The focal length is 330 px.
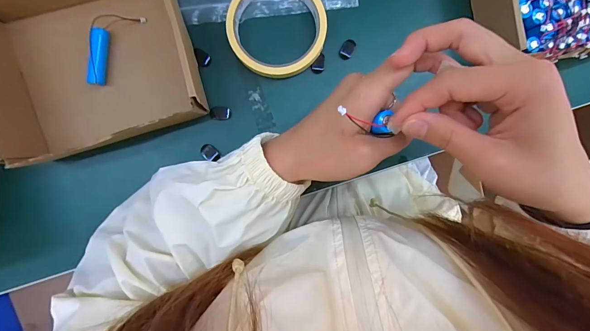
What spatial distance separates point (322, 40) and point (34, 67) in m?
0.273

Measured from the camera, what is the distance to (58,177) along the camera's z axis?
0.323 meters

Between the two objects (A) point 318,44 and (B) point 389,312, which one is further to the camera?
(A) point 318,44

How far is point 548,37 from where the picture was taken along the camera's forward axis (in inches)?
11.08

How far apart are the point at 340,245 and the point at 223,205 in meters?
0.087

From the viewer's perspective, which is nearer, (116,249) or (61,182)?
(116,249)

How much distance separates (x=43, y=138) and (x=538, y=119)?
0.385m

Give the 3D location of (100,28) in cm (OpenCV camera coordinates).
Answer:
(-17.6, -12.4, 29.9)

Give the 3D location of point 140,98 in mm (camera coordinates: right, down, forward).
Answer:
(-152, -66, 329)

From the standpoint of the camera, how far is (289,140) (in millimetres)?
240

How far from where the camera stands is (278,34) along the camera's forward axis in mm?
332

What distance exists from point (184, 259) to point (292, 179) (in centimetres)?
10.6

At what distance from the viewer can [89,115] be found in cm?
31.8

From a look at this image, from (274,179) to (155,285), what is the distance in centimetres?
12.9

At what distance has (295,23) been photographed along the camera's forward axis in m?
0.329

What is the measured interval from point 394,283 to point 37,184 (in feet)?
1.073

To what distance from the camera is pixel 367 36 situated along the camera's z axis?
0.329 meters

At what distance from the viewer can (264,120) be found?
0.329 m

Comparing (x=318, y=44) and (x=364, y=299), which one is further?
(x=318, y=44)

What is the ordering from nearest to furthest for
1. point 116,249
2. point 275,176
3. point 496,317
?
point 496,317 → point 275,176 → point 116,249

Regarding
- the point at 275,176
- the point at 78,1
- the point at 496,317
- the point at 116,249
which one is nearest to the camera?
the point at 496,317

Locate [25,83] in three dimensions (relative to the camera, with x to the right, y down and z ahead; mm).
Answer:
(-250, -76, 312)

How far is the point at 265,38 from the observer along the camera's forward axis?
0.331 meters
